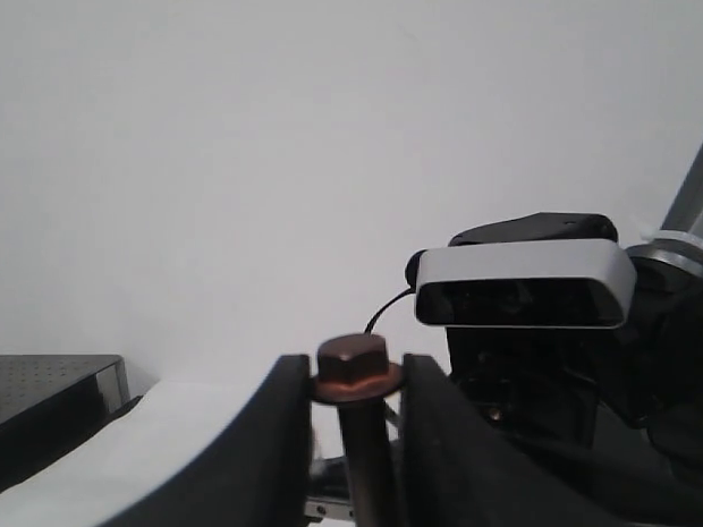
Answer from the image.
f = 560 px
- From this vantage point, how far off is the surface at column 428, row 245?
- 744 millimeters
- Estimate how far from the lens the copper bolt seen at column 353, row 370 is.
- 105 millimeters
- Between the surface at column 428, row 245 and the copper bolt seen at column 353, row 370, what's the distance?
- 648 millimeters
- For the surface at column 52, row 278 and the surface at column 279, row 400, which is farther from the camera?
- the surface at column 52, row 278
